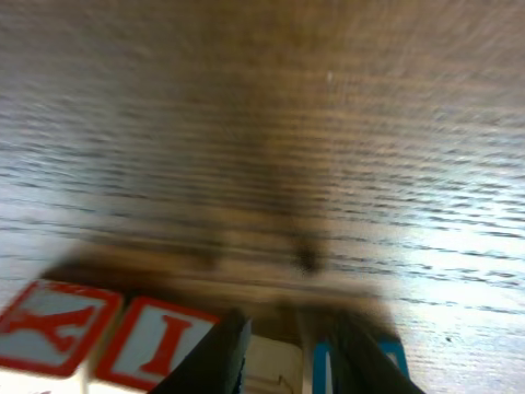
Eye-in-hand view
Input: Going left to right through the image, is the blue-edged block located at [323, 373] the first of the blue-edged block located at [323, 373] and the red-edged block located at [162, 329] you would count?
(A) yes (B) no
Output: (B) no
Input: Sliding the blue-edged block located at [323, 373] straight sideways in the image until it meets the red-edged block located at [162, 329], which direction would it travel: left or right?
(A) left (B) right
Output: (A) left
